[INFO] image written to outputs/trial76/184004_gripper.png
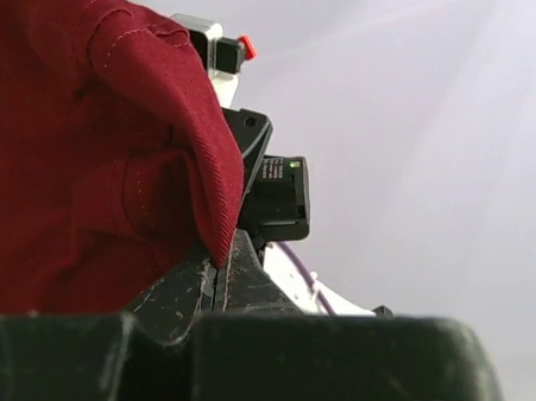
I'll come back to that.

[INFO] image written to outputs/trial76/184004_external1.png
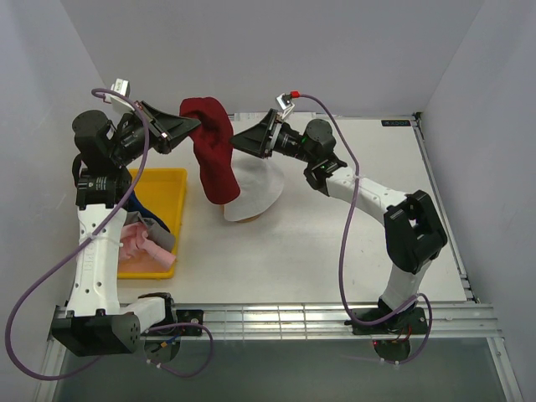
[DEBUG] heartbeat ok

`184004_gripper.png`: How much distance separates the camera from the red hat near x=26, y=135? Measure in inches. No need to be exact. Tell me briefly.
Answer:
About 7 in.
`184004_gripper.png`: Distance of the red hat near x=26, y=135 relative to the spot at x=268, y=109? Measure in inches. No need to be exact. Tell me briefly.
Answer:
Roughly 30 in in a straight line.
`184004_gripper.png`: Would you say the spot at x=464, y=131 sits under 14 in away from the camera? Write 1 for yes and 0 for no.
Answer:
0
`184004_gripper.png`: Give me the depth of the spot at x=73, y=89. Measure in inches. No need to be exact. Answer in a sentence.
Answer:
It's about 6 in away.
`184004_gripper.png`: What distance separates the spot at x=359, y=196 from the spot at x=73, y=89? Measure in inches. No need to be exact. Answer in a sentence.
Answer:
The distance is about 30 in.
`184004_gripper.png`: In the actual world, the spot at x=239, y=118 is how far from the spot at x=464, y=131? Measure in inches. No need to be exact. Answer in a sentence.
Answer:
My estimate is 25 in.
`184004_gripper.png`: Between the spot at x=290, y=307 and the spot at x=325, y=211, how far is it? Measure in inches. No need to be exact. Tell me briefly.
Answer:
Best guess: 32 in.
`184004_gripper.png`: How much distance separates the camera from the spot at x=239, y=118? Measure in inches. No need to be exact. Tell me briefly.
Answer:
12 in or so.
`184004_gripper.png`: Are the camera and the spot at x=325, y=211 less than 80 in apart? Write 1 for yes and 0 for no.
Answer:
1
